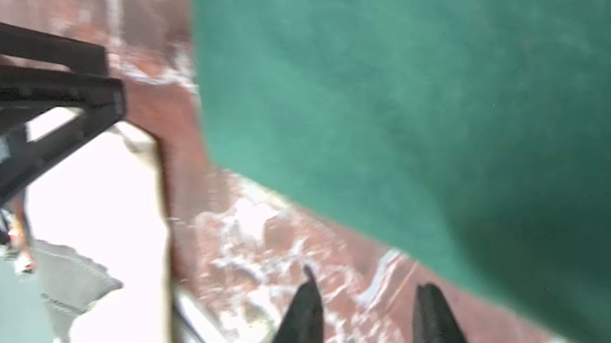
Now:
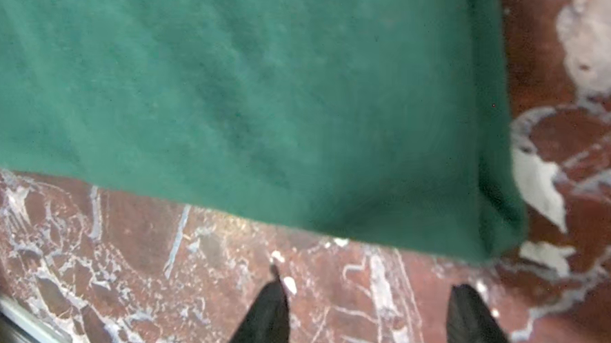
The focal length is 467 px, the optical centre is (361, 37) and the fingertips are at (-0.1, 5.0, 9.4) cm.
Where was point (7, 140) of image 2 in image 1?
[306, 174]
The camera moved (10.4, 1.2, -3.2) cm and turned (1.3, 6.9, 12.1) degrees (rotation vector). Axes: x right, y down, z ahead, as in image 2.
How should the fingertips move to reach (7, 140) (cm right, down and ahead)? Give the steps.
Same point in image 1: (306, 174)
Lens distortion: small
With the camera's turn undone = (306, 174) rotated by (-1.3, -6.9, -12.1) degrees = (280, 203)
Shift in x = 280 - 7 = 273 px
Pixels from centre = 280 - 361 = -81 px
Depth = (focal length * move right - pixels from centre * move ahead) / shift = (467 * 10.4 - (-81) * (-3.2)) / 273 = (4856.8 - 259.2) / 273 = 4597.6 / 273 = 16.8 cm
Right of the camera ~ -12.8 cm
Down from the camera ~ 3.5 cm
Offset = (right, down, depth) - fingertips = (-12.8, 3.5, 16.8) - (-0.1, 5.0, 9.4) = (-12.7, -1.5, 7.4) cm
If I closed now, would that point be between the fingertips? no
